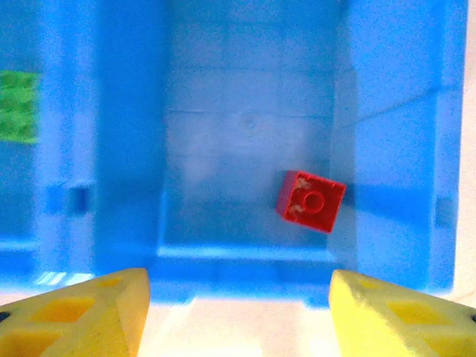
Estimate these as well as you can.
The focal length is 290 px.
<question>If the gripper were lined up over the red brick at (311,201) but meant to reach the green brick at (18,104), which way should it shift in the image, left or right?</question>
<answer>left</answer>
<question>Is the green brick at (18,104)'s pixel column index in the image lower than the red brick at (311,201)'s?</question>
<answer>yes</answer>
<question>Taking image rows numbered from the bottom, is the row of the red brick at (311,201) minus the row of the green brick at (18,104) negative or positive?</question>
<answer>negative</answer>
